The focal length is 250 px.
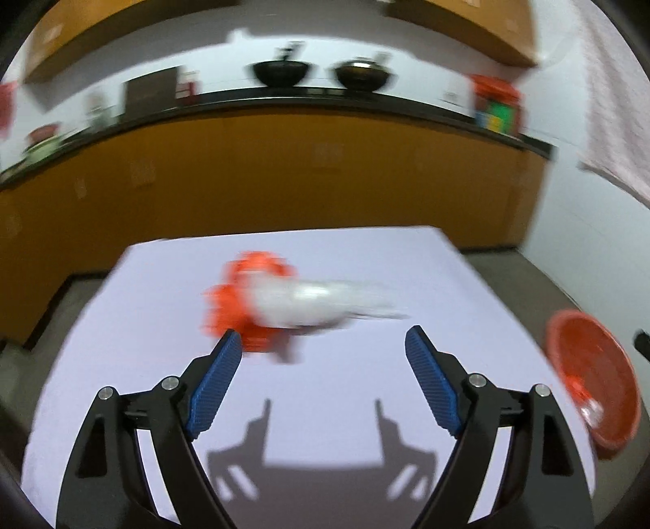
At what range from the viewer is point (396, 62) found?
1136mm

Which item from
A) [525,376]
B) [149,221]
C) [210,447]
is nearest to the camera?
[210,447]

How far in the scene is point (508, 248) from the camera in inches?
58.42

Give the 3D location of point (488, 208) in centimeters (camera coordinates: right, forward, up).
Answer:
(93.0, 117.7, 31.8)

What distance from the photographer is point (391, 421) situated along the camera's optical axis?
16.7 cm

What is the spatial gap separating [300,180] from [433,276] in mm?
749

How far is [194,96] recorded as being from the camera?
100.9 centimetres

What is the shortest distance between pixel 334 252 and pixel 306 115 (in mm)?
689

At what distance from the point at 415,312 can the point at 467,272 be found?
0.418 ft

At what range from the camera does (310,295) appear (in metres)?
0.225

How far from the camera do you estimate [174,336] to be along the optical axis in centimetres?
22.3

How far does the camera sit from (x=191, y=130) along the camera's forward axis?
74.2 cm

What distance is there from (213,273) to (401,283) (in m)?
0.254

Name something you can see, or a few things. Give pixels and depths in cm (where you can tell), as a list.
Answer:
- white table [142,346]: 20.3 cm
- basket [593,383]
- crumpled orange bag [241,303]: 19.3 cm
- clear plastic bag [321,303]

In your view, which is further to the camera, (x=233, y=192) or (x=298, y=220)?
(x=298, y=220)

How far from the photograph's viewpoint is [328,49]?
105.0cm

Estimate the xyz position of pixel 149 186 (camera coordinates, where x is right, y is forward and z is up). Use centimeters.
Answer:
(-71.8, 81.1, 31.7)

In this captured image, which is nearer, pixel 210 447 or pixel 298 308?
pixel 210 447
